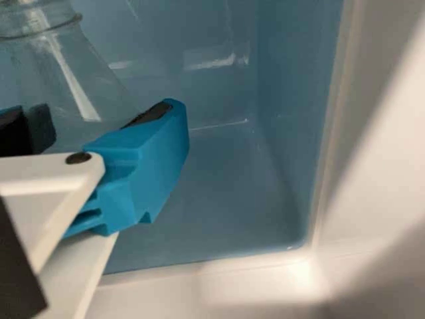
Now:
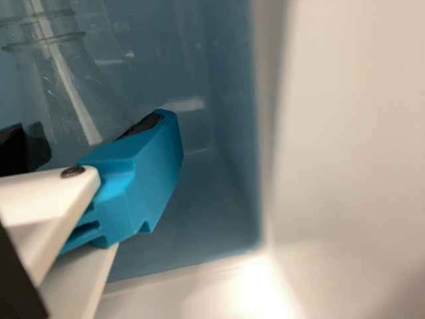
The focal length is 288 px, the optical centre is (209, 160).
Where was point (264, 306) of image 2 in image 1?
out of view
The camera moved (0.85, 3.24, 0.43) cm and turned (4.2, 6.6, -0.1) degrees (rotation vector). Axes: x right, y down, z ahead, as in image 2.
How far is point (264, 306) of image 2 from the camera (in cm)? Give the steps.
Same point in image 1: out of view, so can't triangulate
Estimated depth: about 11.2 cm
